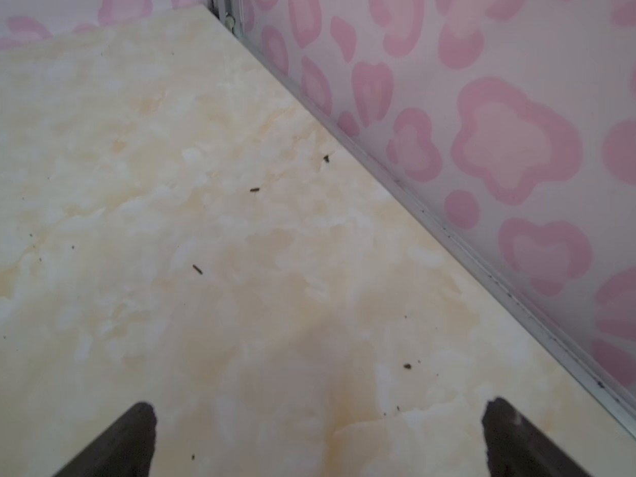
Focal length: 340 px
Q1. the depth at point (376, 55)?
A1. 11.6 inches

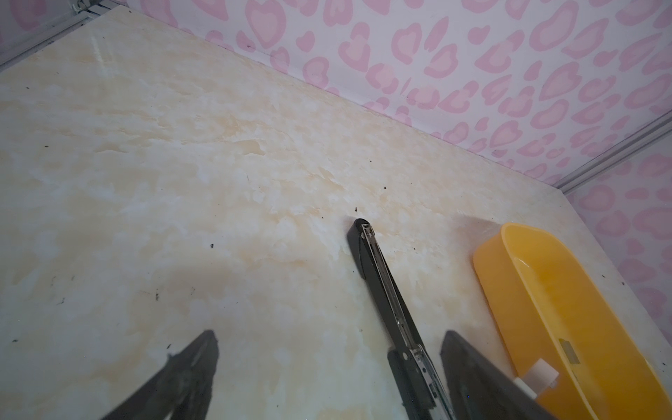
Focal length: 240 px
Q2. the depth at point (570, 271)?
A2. 14.5 inches

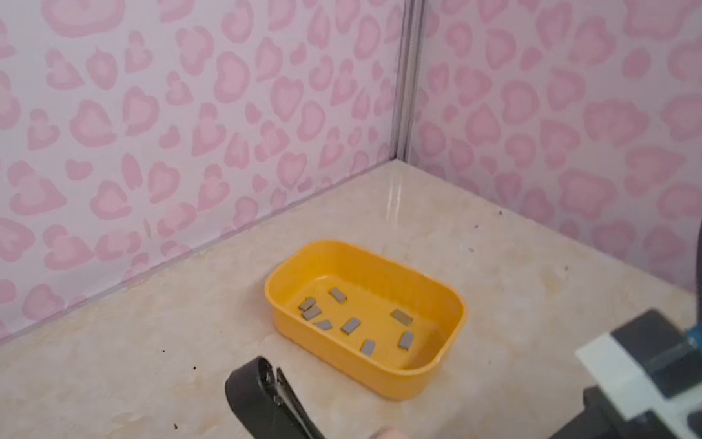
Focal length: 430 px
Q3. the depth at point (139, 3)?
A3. 22.5 inches

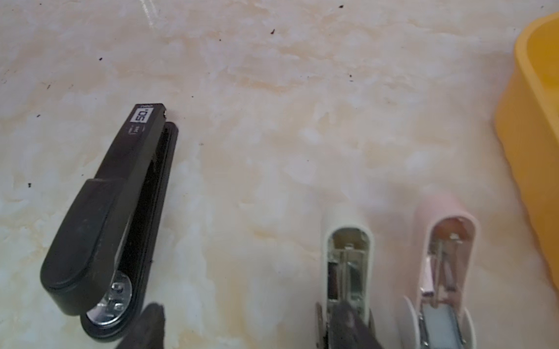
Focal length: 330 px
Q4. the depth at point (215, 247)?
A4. 8.8 inches

